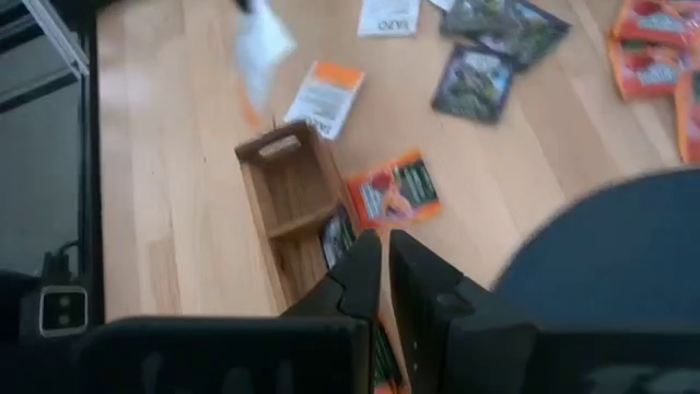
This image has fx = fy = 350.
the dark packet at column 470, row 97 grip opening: 0.065 m
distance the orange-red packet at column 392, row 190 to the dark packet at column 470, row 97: 0.118 m
